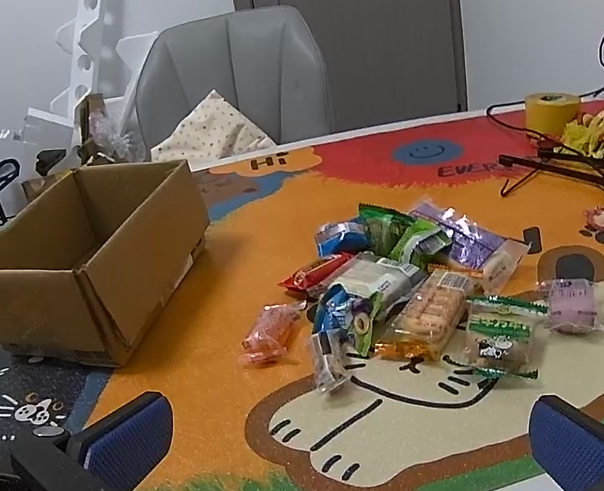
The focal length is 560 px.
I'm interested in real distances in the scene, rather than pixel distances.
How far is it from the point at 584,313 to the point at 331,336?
19.3 centimetres

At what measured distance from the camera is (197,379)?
1.422 ft

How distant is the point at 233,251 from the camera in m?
0.602

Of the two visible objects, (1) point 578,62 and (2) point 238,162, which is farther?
(1) point 578,62

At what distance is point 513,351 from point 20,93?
2.326 metres

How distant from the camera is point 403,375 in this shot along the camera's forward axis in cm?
39.7

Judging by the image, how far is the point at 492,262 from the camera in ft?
1.506

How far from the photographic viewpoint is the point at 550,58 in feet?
4.813

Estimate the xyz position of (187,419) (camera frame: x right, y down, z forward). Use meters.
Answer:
(-0.086, 0.127, 0.398)

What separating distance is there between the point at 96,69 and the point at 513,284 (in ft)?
6.527

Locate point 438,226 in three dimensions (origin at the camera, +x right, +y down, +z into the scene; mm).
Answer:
(124, -18, 505)

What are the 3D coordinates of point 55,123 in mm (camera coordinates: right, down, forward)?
(-914, -451, 1915)

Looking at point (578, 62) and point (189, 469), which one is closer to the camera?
point (189, 469)

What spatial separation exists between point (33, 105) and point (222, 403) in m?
2.178

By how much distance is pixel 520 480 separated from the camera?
0.299 m

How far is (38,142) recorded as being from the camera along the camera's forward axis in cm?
193.9

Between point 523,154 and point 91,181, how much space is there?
1.755 feet

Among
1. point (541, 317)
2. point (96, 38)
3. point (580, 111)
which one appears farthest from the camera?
point (96, 38)

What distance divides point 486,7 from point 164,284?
1803mm

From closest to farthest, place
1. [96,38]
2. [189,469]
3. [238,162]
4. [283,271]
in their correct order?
[189,469] → [283,271] → [238,162] → [96,38]

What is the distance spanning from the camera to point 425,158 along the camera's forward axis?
0.726 metres

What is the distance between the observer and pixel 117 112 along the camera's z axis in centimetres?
207.2

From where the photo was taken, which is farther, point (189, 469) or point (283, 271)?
point (283, 271)
